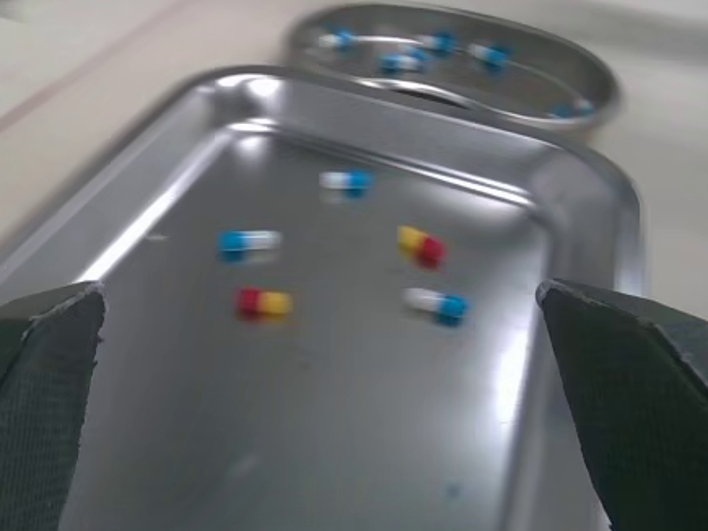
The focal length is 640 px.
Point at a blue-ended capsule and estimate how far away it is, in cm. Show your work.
Location: (355, 181)
Endpoints: (321, 184), (370, 184)
Span in the image = 370 - 321 = 49 px
Physical span ≈ 2.2 cm
Depth = focal length · physical span / span in the image = 640 · 2.2 / 49 = 28.7 cm
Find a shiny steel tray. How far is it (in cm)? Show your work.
Location: (550, 75)
Endpoints: (303, 19), (618, 97)
Span in the image = √((618 - 303)² + (97 - 19)²) = 325 px
Physical span ≈ 17.8 cm
Depth = focal length · physical span / span in the image = 640 · 17.8 / 325 = 35.1 cm
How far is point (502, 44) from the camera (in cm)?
38.4
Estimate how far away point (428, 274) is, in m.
0.249
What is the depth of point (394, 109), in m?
0.304
